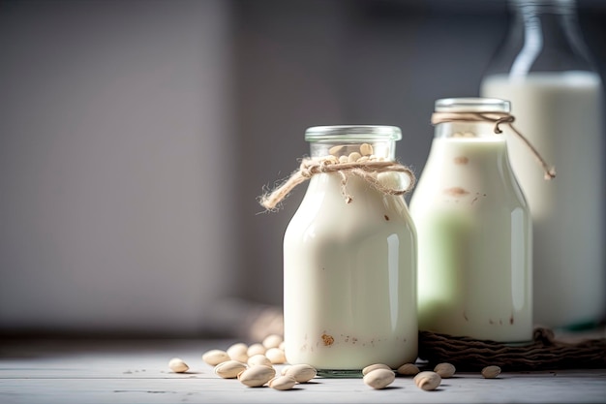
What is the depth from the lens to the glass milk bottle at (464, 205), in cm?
73.4
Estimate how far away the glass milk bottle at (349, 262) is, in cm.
69.1
